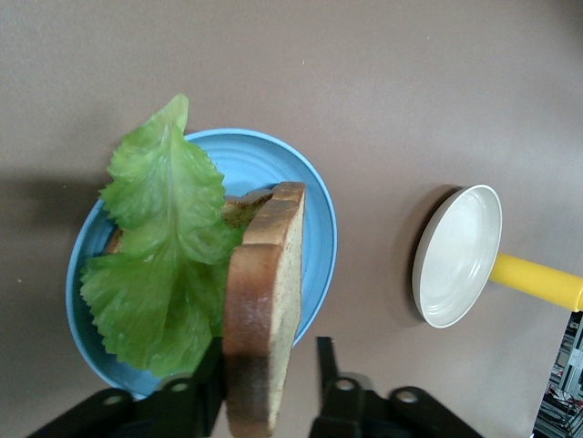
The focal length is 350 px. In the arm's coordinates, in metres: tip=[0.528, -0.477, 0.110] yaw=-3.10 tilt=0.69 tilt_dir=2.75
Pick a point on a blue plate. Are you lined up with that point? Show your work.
Blue plate: at (253, 160)
Where the gripper would land if it went straight down: (272, 356)
Error right in the image ~ 0.059 m, after correcting for the viewing angle (in raw pixels, the point is left of the landing spot)
Error up in the image ~ 0.070 m
Image right, in the arm's axes = (cos(yaw), sin(yaw)) = (cos(-3.10), sin(-3.10)) = (-0.999, -0.042)
Image up, in the arm's axes = (-sin(yaw), cos(yaw)) = (0.042, -0.999)
Move = error right * image right + error up * image up = 0.059 * (-0.999, -0.042) + 0.070 * (0.042, -0.999) = (-0.056, -0.072) m
New position = tip + move = (0.528, -0.477) + (-0.056, -0.072) = (0.472, -0.549) m
Distance to move = sqrt((-0.056)**2 + (-0.072)**2) = 0.091 m
Lined up (within 0.02 m)? 0.091 >= 0.02, so no
